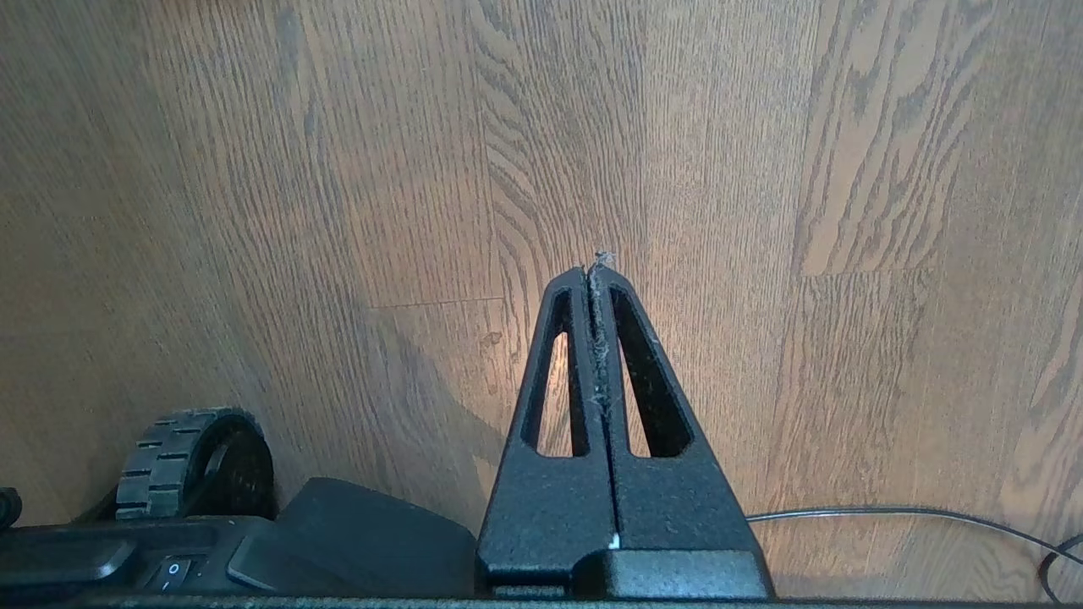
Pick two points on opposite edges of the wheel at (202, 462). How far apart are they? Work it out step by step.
Real size ≈ 12.2 cm
Endpoints: (125, 463), (270, 462)
Size in the image = √((270 − 125)² + (463 − 462)²) = 145 px
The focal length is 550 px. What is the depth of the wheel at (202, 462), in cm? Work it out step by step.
Depth = focal length × real size ÷ size in the image = 550 × 12.2 ÷ 145 = 46.3 cm
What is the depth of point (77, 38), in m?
0.402
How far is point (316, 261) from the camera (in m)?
0.473
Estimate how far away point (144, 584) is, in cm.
34.0
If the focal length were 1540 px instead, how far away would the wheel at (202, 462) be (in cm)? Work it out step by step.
Depth = focal length × real size ÷ size in the image = 1540 × 12.2 ÷ 145 = 129.6 cm
